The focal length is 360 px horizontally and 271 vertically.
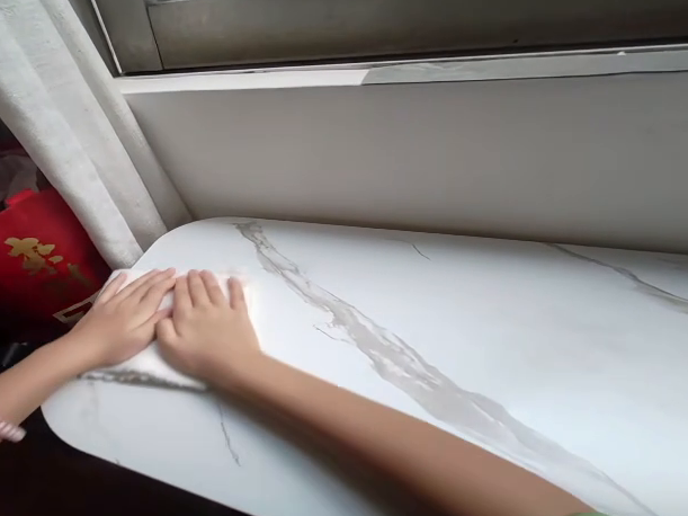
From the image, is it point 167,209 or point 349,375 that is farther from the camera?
point 167,209

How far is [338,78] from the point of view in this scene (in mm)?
372

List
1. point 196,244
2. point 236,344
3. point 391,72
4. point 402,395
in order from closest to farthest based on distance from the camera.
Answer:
point 236,344 → point 402,395 → point 391,72 → point 196,244

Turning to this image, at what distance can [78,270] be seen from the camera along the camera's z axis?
14.71 inches

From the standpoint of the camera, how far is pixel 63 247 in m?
0.343

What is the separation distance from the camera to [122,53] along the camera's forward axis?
0.444 meters

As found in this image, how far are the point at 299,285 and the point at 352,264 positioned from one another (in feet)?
0.226

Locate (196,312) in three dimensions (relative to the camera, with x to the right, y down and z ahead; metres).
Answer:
(-0.124, 0.062, 0.294)

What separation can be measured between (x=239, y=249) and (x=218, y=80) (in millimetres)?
232

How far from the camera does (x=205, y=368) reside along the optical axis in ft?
0.847

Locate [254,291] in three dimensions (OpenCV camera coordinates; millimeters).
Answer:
(-90, 44, 377)

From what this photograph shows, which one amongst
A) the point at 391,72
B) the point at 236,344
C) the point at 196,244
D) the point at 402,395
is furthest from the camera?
the point at 196,244

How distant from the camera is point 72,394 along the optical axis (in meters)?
0.246

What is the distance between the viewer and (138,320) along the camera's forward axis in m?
0.281

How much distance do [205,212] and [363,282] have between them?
0.258m

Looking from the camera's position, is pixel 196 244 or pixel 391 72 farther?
pixel 196 244

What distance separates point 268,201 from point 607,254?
35.4 centimetres

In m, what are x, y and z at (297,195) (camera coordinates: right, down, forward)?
(-0.056, -0.098, 0.453)

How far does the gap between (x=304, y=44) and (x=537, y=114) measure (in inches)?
9.84

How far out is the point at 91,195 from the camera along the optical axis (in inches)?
13.26

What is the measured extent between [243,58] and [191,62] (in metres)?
0.066

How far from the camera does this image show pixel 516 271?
1.481ft

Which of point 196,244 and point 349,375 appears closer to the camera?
point 349,375
